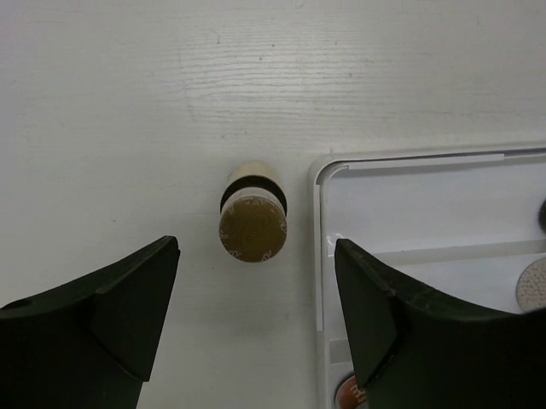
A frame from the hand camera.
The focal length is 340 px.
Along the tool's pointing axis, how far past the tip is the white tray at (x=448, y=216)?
9 cm in the pointing direction.
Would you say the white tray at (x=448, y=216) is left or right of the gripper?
Right, that's it.
